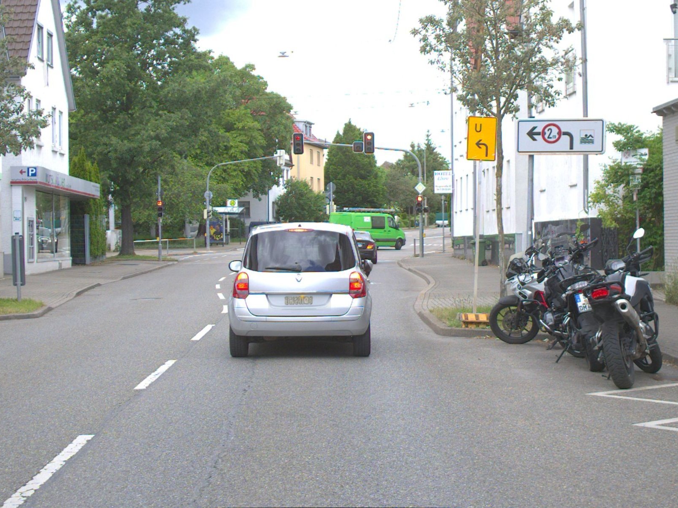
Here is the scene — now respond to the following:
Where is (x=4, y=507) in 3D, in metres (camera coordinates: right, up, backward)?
(-1.80, -1.36, -7.81)

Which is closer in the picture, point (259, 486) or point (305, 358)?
point (259, 486)

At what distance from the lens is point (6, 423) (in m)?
11.3

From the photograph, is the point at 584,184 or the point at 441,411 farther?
the point at 584,184

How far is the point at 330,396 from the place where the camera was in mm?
13148

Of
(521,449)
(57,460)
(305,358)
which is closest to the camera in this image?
(57,460)

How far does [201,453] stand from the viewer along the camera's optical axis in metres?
9.92

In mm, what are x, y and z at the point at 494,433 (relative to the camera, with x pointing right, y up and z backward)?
(1176, -1352, -11005)

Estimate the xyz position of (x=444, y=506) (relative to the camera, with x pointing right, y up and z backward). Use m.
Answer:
(0.59, -1.40, -8.11)

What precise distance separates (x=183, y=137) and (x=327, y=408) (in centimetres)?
6030

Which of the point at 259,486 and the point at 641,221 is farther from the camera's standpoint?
the point at 641,221

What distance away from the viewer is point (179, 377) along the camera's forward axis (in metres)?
14.7

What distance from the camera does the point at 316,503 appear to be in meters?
8.13

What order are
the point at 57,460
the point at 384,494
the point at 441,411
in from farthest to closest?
the point at 441,411 → the point at 57,460 → the point at 384,494

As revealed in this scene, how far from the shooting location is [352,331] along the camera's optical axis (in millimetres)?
16101

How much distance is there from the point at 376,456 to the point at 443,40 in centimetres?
1420

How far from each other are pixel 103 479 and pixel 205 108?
65823 millimetres

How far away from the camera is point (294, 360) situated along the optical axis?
55.1ft

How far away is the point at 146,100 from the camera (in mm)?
75834

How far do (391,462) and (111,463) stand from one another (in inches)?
71.3

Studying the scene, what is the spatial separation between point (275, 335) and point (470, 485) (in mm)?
7436

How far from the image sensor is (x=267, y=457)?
963 cm

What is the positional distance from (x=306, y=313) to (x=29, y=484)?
24.7 feet
